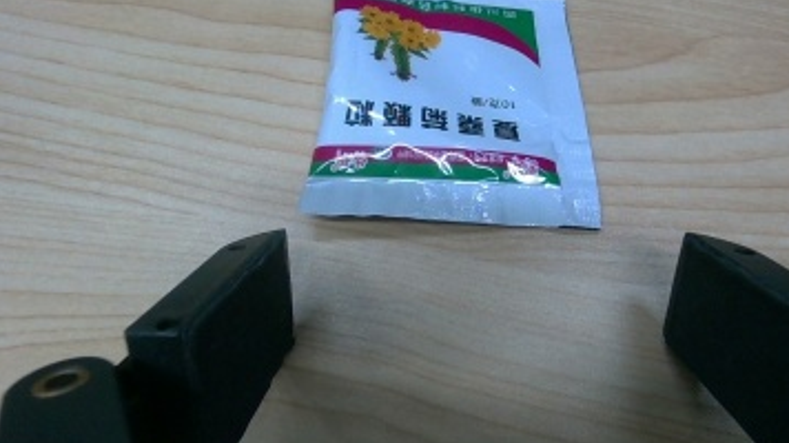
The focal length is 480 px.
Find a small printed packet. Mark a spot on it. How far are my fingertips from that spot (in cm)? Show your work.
Where the fingertips would meet: pixel (469, 267), depth: about 11.2 cm
Small printed packet: pixel (453, 136), depth: about 11.9 cm
Ahead = object depth - fingertip depth = 11.9 - 11.2 = 0.7 cm
Right of the fingertips: about -0.3 cm
Down from the fingertips: about -3.2 cm
Distance = sqrt(ahead^2 + right^2 + down^2) = sqrt(0.7^2 + (-0.3)^2 + (-3.2)^2) = 3.3 cm
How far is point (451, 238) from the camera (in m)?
0.11
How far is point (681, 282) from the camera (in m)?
0.09
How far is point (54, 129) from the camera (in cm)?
12.9
